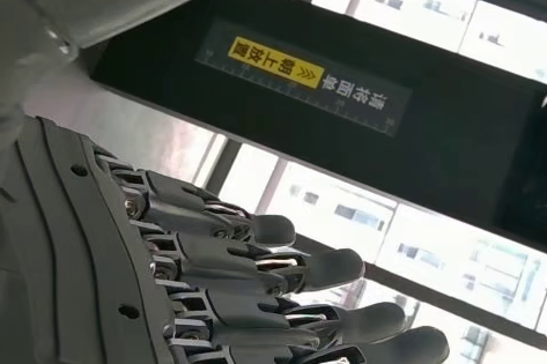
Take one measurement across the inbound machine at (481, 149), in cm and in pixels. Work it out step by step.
Physical span ~ 13.6 cm
Edge pixels: (456, 218), (511, 73)
Span in the image = sqrt((511 - 456)**2 + (218 - 73)**2) = 155 px
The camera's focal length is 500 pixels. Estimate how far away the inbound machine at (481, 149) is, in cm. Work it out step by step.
Depth = focal length * physical span / span in the image = 500 * 13.6 / 155 = 43.9 cm
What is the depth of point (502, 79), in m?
0.434
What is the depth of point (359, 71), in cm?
44.7
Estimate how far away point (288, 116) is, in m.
0.445
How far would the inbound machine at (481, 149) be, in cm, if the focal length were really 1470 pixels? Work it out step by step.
Depth = focal length * physical span / span in the image = 1470 * 13.6 / 155 = 129.0 cm
